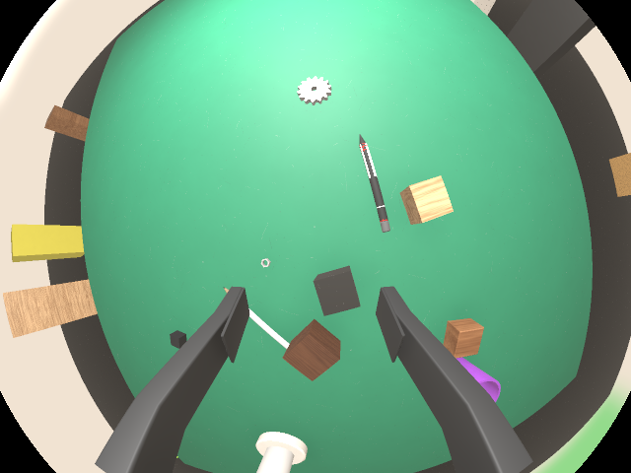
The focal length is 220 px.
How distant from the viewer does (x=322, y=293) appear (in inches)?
8.34

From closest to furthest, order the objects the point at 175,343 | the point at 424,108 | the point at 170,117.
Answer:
the point at 424,108
the point at 175,343
the point at 170,117

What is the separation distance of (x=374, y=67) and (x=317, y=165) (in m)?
0.177

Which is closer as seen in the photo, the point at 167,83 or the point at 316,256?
the point at 316,256

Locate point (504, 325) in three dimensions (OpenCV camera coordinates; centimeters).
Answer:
(27.6, 13.1, 21.6)

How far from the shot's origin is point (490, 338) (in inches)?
8.64

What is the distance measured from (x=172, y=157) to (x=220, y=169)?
0.350 ft

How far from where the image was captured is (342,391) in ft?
0.811

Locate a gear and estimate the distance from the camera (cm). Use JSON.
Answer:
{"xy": [313, 95], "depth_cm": 24.3}

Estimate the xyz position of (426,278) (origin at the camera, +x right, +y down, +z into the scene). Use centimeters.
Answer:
(13.2, 5.0, 23.4)

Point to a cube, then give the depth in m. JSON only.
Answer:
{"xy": [462, 337], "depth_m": 0.193}

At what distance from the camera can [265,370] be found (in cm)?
26.1

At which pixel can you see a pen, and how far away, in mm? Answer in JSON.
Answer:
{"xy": [266, 327], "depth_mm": 253}

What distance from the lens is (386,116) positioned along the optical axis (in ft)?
0.784

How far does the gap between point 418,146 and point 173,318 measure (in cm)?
43.3

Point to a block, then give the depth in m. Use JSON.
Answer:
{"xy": [336, 291], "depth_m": 0.210}

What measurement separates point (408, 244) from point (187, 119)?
1.229 ft

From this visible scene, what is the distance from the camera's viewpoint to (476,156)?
223 mm

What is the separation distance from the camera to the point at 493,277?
0.725 feet

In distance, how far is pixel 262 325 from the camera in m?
0.252
